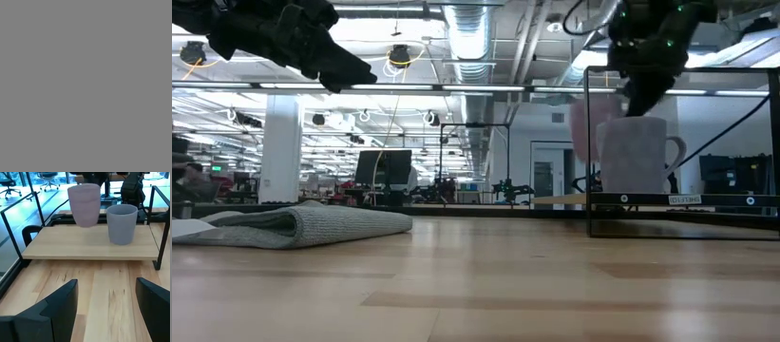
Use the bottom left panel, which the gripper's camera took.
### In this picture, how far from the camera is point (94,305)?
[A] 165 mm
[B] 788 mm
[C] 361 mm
[C] 361 mm

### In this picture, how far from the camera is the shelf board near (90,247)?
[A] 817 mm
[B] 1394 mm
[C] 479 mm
[C] 479 mm

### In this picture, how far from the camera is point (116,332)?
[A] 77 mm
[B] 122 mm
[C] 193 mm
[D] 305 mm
[D] 305 mm

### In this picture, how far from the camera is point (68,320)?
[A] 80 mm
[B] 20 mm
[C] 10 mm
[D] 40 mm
[A] 80 mm

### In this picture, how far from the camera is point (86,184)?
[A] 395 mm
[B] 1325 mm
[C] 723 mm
[A] 395 mm

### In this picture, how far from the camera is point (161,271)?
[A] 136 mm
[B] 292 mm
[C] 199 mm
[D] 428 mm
[D] 428 mm

